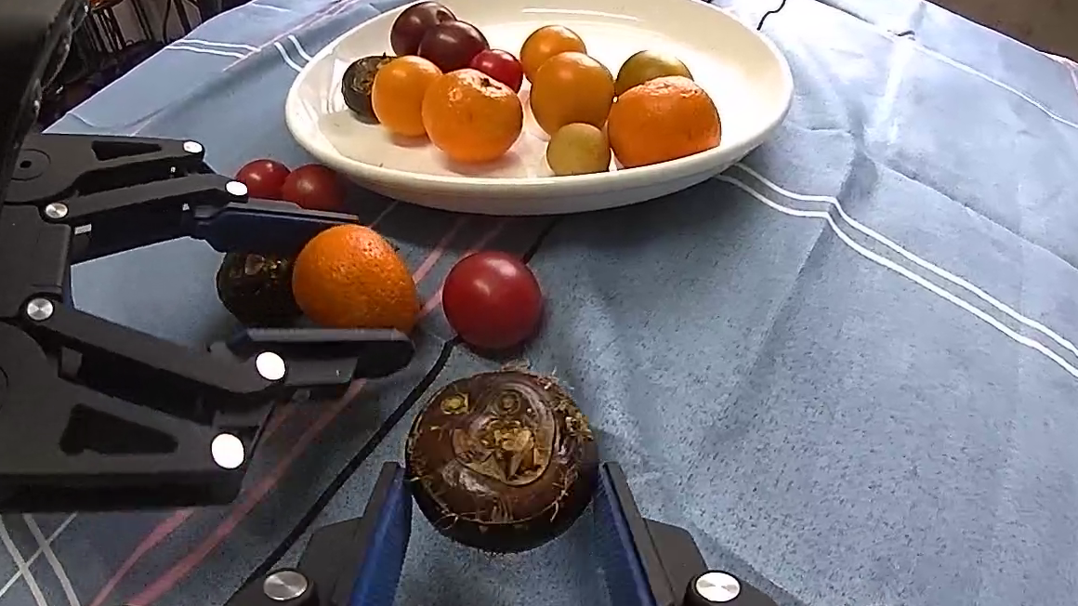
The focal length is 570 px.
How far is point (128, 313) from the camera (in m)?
0.219
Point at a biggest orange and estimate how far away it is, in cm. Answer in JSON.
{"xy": [352, 282], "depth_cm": 16.9}
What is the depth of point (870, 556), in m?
0.125
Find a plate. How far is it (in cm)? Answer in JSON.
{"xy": [621, 21], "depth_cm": 32.5}
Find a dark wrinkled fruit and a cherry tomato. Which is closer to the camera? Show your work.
Dark wrinkled fruit: at (502, 454), depth ≈ 11.1 cm
Cherry tomato: at (492, 294), depth ≈ 17.3 cm
Compare the depths: 11.1 < 17.3
Closer to the camera: dark wrinkled fruit
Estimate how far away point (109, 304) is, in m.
0.225
